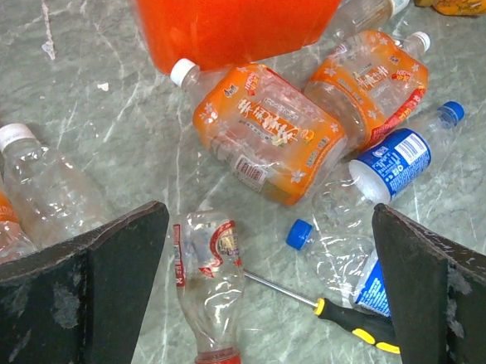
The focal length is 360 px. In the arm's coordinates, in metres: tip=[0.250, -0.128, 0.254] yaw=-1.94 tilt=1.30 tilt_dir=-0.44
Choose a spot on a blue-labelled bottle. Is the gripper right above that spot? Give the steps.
Blue-labelled bottle: at (368, 181)
Going straight down, the gripper lands at: (228, 268)
Gap right in the image ≈ 0.148 m
Gap up in the image ≈ 0.100 m
Image right, in the arm's axes = (cos(yaw), sin(yaw)) = (cos(-1.94), sin(-1.94)) = (-0.361, -0.933)
Image up, in the arm's axes = (-sin(yaw), cos(yaw)) = (0.933, -0.361)
Move = gap right × image right + gap up × image up = 0.148 × (-0.361, -0.933) + 0.100 × (0.933, -0.361) = (0.040, -0.174) m
Goal = tip + move = (0.250, -0.128) + (0.040, -0.174) = (0.290, -0.302) m
Length of the move = √(0.040² + (-0.174)²) = 0.179 m
Lined up (within 0.02 m)? 0.179 ≥ 0.02, so no
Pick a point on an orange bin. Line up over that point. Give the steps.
Orange bin: at (229, 15)
Going straight down, the gripper lands at: (228, 268)
Gap right in the image ≈ -0.021 m
Gap up in the image ≈ 0.243 m
Image right, in the arm's axes = (cos(yaw), sin(yaw)) = (cos(-1.94), sin(-1.94)) = (-0.361, -0.933)
Image up, in the arm's axes = (-sin(yaw), cos(yaw)) = (0.933, -0.361)
Move = gap right × image right + gap up × image up = -0.021 × (-0.361, -0.933) + 0.243 × (0.933, -0.361) = (0.234, -0.068) m
Goal = tip + move = (0.250, -0.128) + (0.234, -0.068) = (0.484, -0.196) m
Length of the move = √(0.234² + (-0.068)²) = 0.244 m
Lined up already (within 0.02 m)? 0.244 ≥ 0.02, so no
